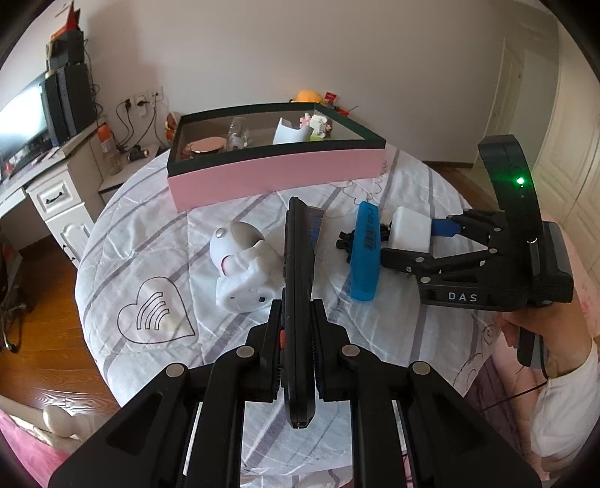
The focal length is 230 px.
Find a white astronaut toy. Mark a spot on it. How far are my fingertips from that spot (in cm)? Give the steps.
Where the fingertips would meet: pixel (293, 307), depth ~ 13.1 cm
White astronaut toy: pixel (251, 268), depth ~ 14.0 cm
Ahead = object depth - fingertip depth = 14.0 - 13.1 = 0.9 cm
Right of the fingertips ~ -2.6 cm
Down from the fingertips ~ -2.1 cm
Total distance = sqrt(ahead**2 + right**2 + down**2) = sqrt(0.9**2 + (-2.6)**2 + (-2.1)**2) = 3.5 cm
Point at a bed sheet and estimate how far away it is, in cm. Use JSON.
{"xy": [144, 248], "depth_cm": 19.4}
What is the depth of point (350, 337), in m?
0.149
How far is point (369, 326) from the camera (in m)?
0.155
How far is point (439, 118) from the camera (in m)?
1.673
